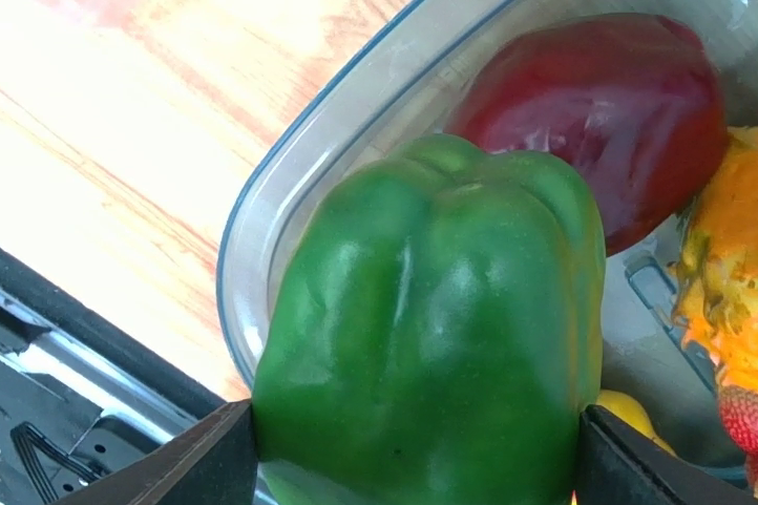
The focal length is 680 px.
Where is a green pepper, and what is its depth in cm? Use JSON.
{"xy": [425, 387], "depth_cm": 12.5}
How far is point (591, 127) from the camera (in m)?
0.19
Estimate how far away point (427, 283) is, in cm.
12.1
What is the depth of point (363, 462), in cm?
13.3
